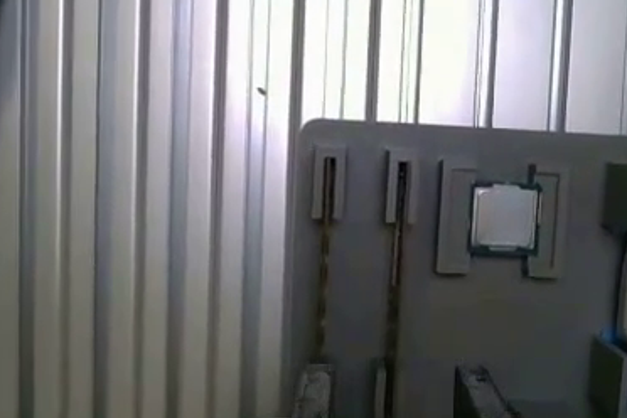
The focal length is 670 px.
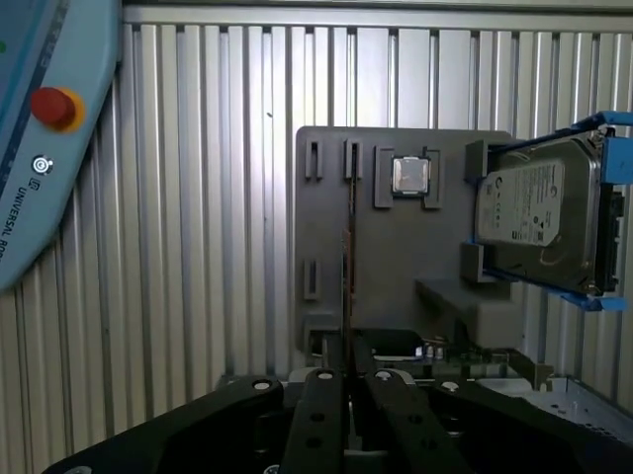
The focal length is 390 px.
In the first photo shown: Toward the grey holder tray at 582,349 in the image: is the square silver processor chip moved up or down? down
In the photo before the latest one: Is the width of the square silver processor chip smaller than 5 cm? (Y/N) Y
